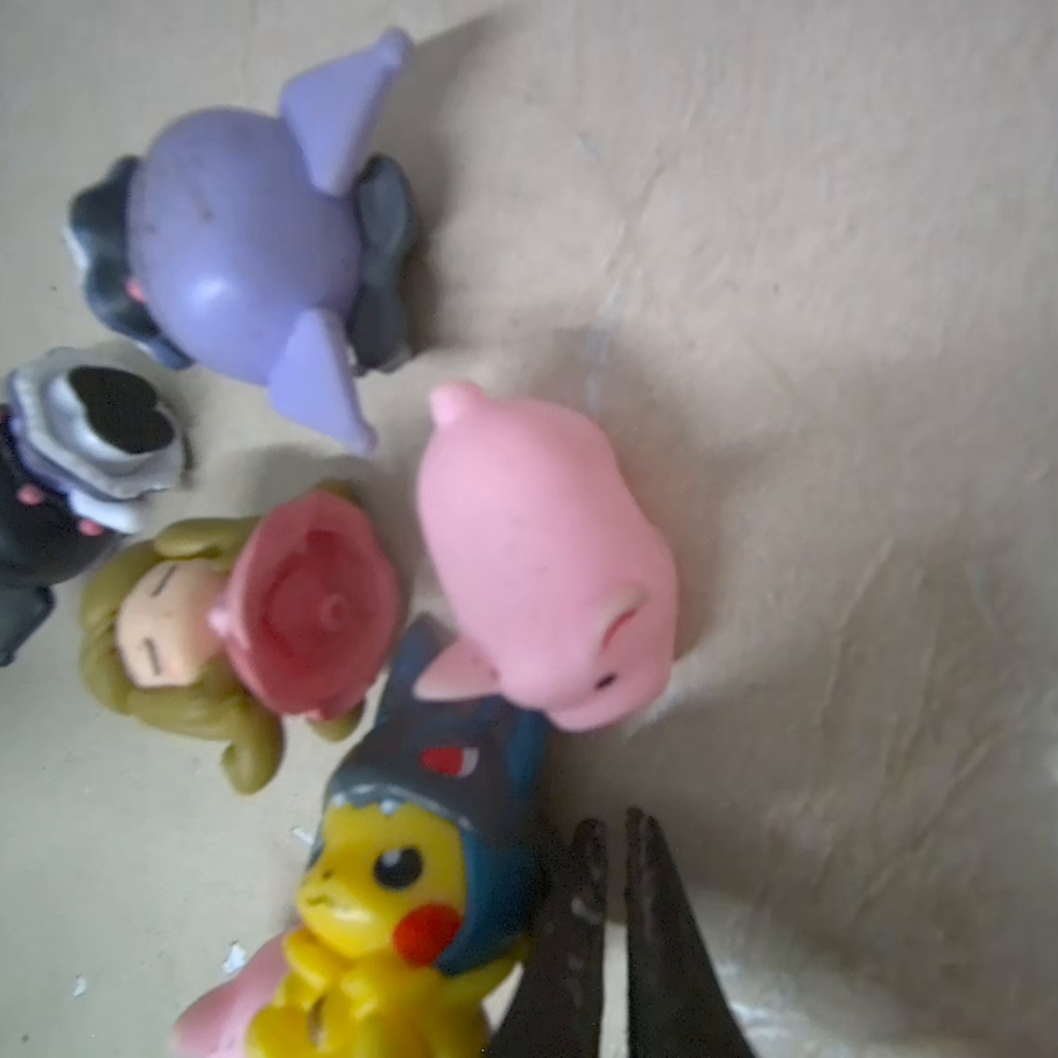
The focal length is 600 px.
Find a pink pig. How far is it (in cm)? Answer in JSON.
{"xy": [553, 560], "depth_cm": 7.5}
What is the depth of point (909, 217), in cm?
7.8
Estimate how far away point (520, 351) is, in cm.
10.0
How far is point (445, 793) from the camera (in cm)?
8.4
